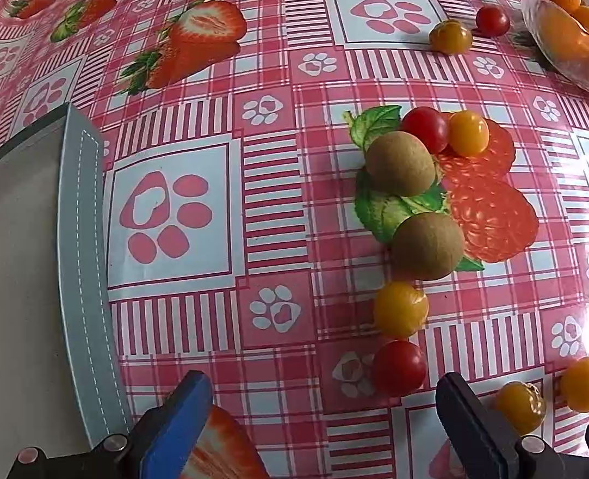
In the comparison between the red cherry tomato at pixel (399, 367) and the strawberry-print tablecloth at pixel (296, 250), the closer to the camera is the red cherry tomato.
In the comparison between point (111, 134) and point (407, 312), the closer to the camera is point (407, 312).
In the comparison between point (316, 425) and point (173, 235), the closer to the camera is point (316, 425).
In the comparison between point (554, 387) and point (558, 206), the closer to the camera is point (554, 387).
From the lens, point (74, 287) is about 4 in away.
The distance from the strawberry-print tablecloth at pixel (296, 250) to the red cherry tomato at pixel (399, 367) is 2 in.
